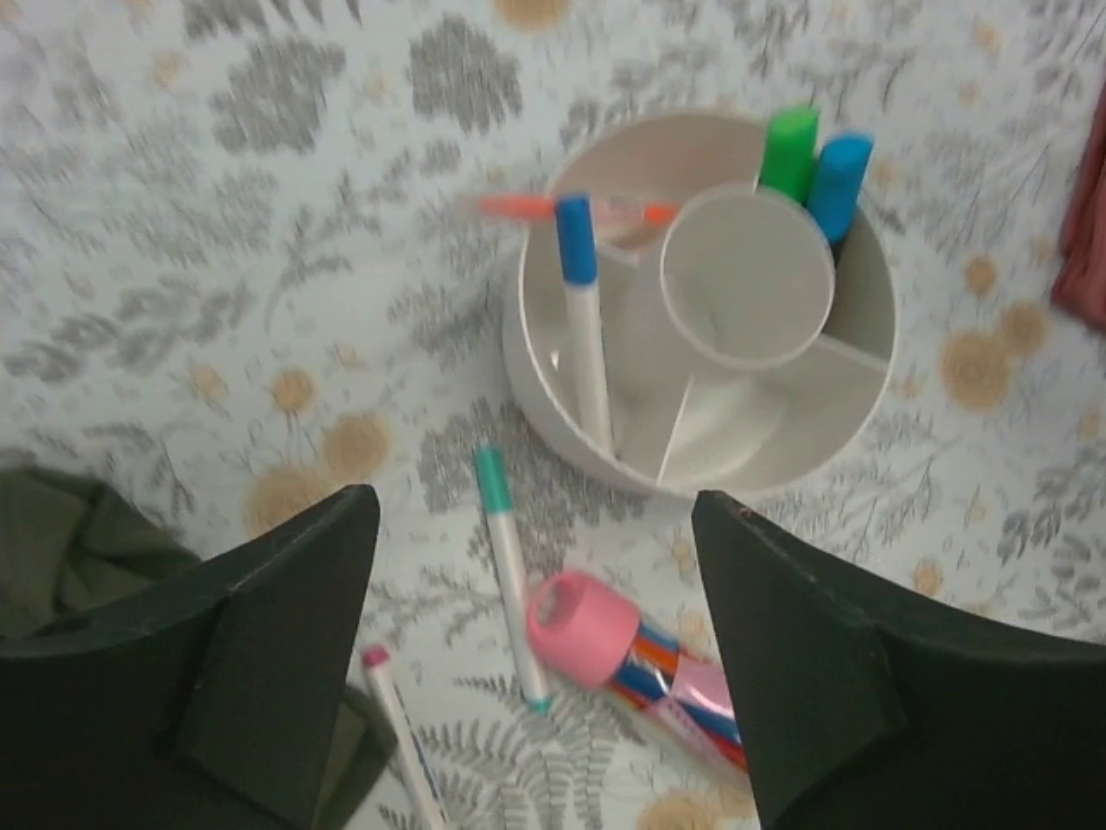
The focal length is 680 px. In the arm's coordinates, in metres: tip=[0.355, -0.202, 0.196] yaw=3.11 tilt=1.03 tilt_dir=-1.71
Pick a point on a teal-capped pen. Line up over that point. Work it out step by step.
Teal-capped pen: at (510, 580)
Going straight down, the gripper lands at: (472, 512)
Gap right in the picture ≈ 0.018 m
Gap up in the picture ≈ -0.031 m
Picture right, in the arm's axes = (cos(yaw), sin(yaw)) = (cos(3.11), sin(3.11)) = (-1.000, 0.032)
Picture up, in the arm's axes = (-sin(yaw), cos(yaw)) = (-0.032, -1.000)
Move = gap right × picture right + gap up × picture up = 0.018 × (-1.000, 0.032) + (-0.031) × (-0.032, -1.000) = (-0.017, 0.032) m
Target = tip + move = (0.355, -0.202) + (-0.017, 0.032) = (0.338, -0.170) m
Length of the move = √((-0.017)² + 0.032²) = 0.036 m
Lined up before the move (within 0.02 m)? 0.036 ≥ 0.02, so no
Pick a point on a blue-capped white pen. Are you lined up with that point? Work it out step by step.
Blue-capped white pen: at (584, 320)
Going straight down, the gripper lands at: (472, 512)
Gap right in the picture ≈ 0.034 m
Gap up in the picture ≈ 0.069 m
Picture right, in the arm's axes = (cos(yaw), sin(yaw)) = (cos(3.11), sin(3.11)) = (-1.000, 0.032)
Picture up, in the arm's axes = (-sin(yaw), cos(yaw)) = (-0.032, -1.000)
Move = gap right × picture right + gap up × picture up = 0.034 × (-1.000, 0.032) + 0.069 × (-0.032, -1.000) = (-0.036, -0.068) m
Target = tip + move = (0.355, -0.202) + (-0.036, -0.068) = (0.319, -0.270) m
Length of the move = √((-0.036)² + (-0.068)²) = 0.077 m
Lined up (within 0.02 m)? 0.077 ≥ 0.02, so no
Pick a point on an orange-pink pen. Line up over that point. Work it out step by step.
Orange-pink pen: at (521, 206)
Going straight down, the gripper lands at: (472, 512)
Gap right in the picture ≈ 0.009 m
Gap up in the picture ≈ 0.106 m
Picture right, in the arm's axes = (cos(yaw), sin(yaw)) = (cos(3.11), sin(3.11)) = (-1.000, 0.032)
Picture up, in the arm's axes = (-sin(yaw), cos(yaw)) = (-0.032, -1.000)
Move = gap right × picture right + gap up × picture up = 0.009 × (-1.000, 0.032) + 0.106 × (-0.032, -1.000) = (-0.012, -0.106) m
Target = tip + move = (0.355, -0.202) + (-0.012, -0.106) = (0.343, -0.308) m
Length of the move = √((-0.012)² + (-0.106)²) = 0.107 m
Lined up before the move (within 0.02 m)? 0.107 ≥ 0.02, so no
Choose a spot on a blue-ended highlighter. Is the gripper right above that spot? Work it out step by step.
Blue-ended highlighter: at (840, 182)
Going straight down, the gripper lands at: (472, 512)
Gap right in the picture ≈ 0.122 m
Gap up in the picture ≈ 0.117 m
Picture right, in the arm's axes = (cos(yaw), sin(yaw)) = (cos(3.11), sin(3.11)) = (-1.000, 0.032)
Picture up, in the arm's axes = (-sin(yaw), cos(yaw)) = (-0.032, -1.000)
Move = gap right × picture right + gap up × picture up = 0.122 × (-1.000, 0.032) + 0.117 × (-0.032, -1.000) = (-0.126, -0.113) m
Target = tip + move = (0.355, -0.202) + (-0.126, -0.113) = (0.229, -0.315) m
Length of the move = √((-0.126)² + (-0.113)²) = 0.169 m
Lined up (within 0.02 m)? 0.169 ≥ 0.02, so no
